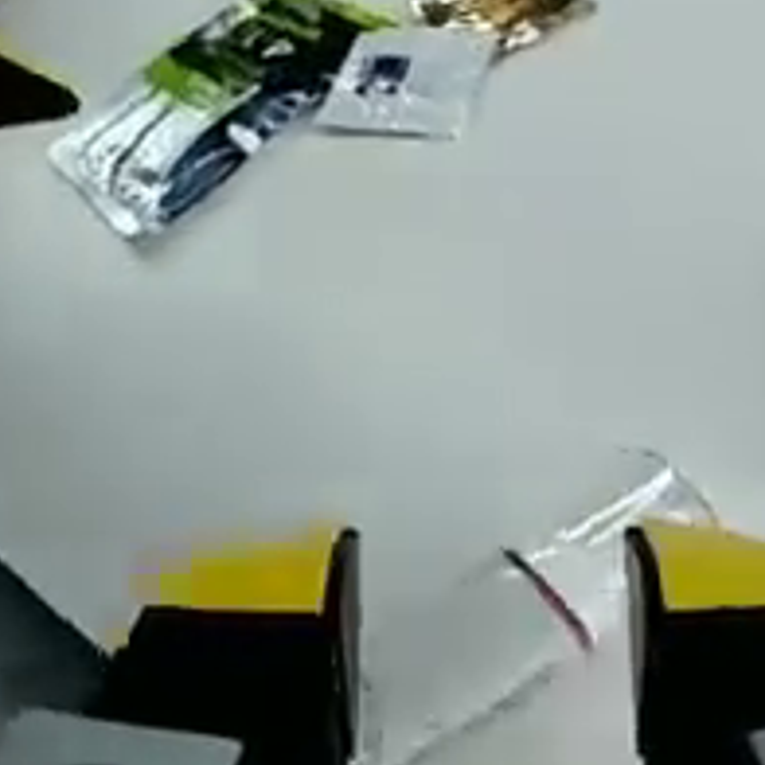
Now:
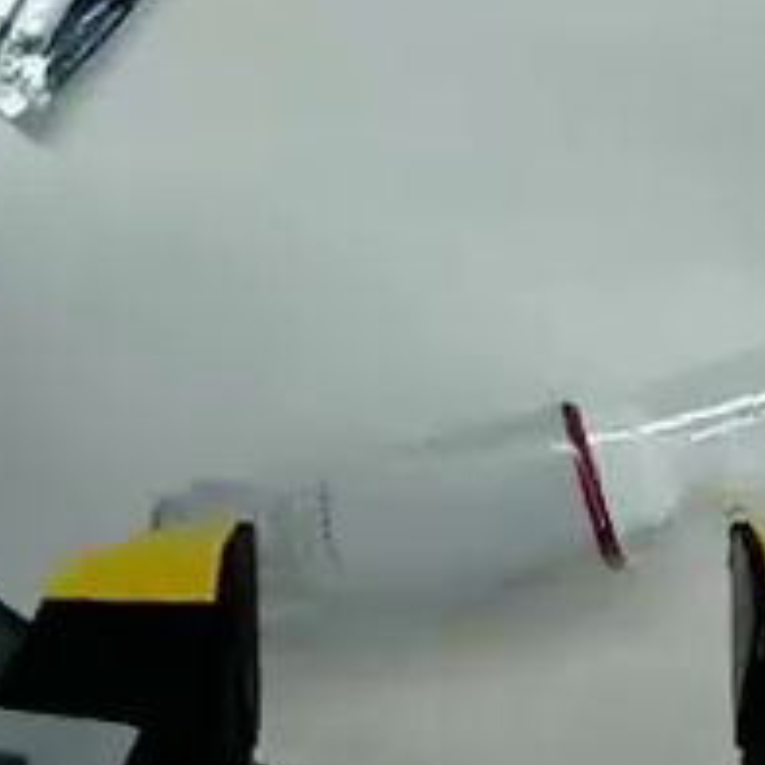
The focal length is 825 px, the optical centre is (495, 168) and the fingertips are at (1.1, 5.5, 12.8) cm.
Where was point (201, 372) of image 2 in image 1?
[265, 472]
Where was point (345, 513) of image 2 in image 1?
[374, 616]
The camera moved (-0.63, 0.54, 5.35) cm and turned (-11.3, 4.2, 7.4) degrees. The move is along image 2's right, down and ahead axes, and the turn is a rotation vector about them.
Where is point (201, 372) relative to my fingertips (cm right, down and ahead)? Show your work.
Same point in image 1: (265, 472)
Lens distortion: too large to triangulate
Depth ≈ 17.8 cm
Right of the camera ≈ -6.8 cm
Down from the camera ≈ 4.7 cm
Offset = (right, down, depth) - fingertips = (-6.8, 4.7, 17.8) - (1.1, 5.5, 12.8) = (-7.9, -0.8, 5.0) cm
Is that point where the fingertips would close? no
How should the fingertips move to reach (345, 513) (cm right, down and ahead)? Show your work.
Same point in image 1: (374, 616)
Lens distortion: too large to triangulate
Depth ≈ 13.3 cm
Right of the camera ≈ -2.6 cm
Down from the camera ≈ 6.0 cm
Offset = (right, down, depth) - fingertips = (-2.6, 6.0, 13.3) - (1.1, 5.5, 12.8) = (-3.7, 0.5, 0.5) cm
Is that point where the fingertips would close? maybe
